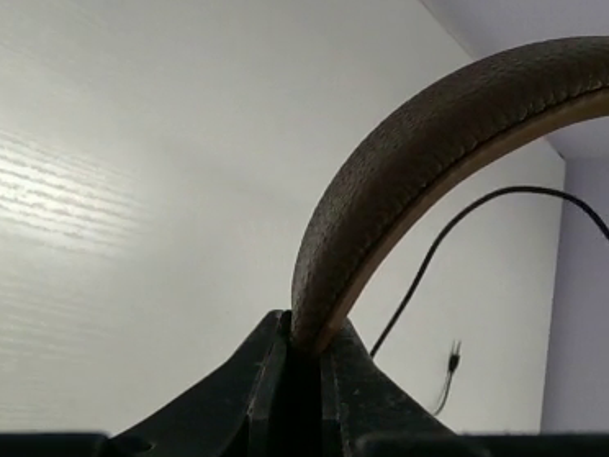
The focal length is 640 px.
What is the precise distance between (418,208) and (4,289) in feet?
0.798

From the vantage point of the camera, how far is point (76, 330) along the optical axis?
32.3cm

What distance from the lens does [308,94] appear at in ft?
1.530

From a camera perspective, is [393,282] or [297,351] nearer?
[297,351]

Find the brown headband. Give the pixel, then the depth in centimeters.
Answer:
(491,115), 11.1 centimeters

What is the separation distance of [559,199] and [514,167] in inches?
6.77

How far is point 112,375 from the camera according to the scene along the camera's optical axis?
1.112 feet

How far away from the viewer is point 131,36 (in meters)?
0.351

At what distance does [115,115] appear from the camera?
1.122ft

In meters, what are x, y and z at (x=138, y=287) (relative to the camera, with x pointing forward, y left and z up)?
(0.353, 0.090, -0.032)

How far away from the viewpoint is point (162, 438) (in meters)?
0.075

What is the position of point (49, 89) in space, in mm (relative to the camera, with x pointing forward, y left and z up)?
(315, 122, 67)

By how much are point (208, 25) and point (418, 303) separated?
320 mm

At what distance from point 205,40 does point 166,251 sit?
0.130 metres

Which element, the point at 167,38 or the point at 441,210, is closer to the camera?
the point at 167,38

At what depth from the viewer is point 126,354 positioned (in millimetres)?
346

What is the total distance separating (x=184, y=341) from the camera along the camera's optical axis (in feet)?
1.236
